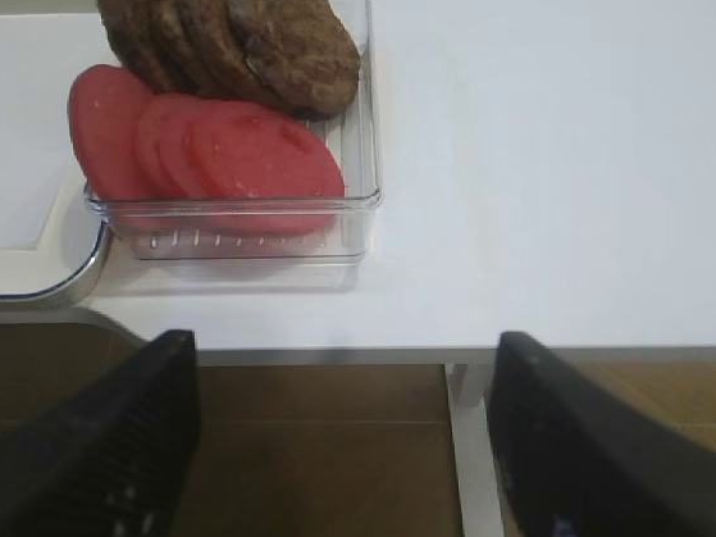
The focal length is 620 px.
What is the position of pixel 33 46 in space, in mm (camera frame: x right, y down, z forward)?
(-214, -147, 409)

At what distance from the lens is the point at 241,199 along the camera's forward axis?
0.273 meters

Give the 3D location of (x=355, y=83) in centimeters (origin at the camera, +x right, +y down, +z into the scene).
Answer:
(-0.2, -11.0, 36.9)

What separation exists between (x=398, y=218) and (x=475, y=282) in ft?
0.179

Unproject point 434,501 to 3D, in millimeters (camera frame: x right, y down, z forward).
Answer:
(122, 371, 1016)

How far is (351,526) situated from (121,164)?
0.849 m

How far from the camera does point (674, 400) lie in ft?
3.551

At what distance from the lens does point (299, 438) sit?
1.075 m

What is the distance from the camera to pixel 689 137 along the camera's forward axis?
0.370m

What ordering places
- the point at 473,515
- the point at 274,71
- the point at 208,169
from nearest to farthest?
the point at 208,169 < the point at 274,71 < the point at 473,515

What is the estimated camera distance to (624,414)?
0.087 m

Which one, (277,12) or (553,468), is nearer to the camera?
(553,468)

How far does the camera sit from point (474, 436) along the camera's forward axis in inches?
41.45

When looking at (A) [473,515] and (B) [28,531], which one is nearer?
(B) [28,531]

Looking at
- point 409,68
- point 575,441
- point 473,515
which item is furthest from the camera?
point 473,515

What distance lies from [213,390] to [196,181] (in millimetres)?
897

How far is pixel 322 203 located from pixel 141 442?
0.621 ft

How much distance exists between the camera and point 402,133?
1.213 feet

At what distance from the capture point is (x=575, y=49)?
16.32 inches

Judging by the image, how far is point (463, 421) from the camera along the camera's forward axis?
3.504 ft

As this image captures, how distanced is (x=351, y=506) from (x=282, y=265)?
79.6 cm

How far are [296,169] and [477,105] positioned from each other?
0.432ft

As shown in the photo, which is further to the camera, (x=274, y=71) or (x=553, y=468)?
(x=274, y=71)
